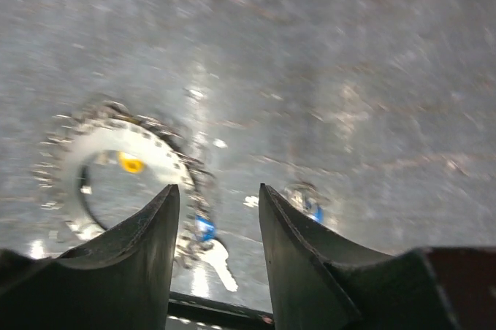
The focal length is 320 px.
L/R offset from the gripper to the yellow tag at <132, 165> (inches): 2.9 left
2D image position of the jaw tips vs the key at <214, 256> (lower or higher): higher
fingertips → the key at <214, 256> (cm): 14.0
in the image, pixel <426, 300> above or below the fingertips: below
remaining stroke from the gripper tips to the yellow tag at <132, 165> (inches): 3.2
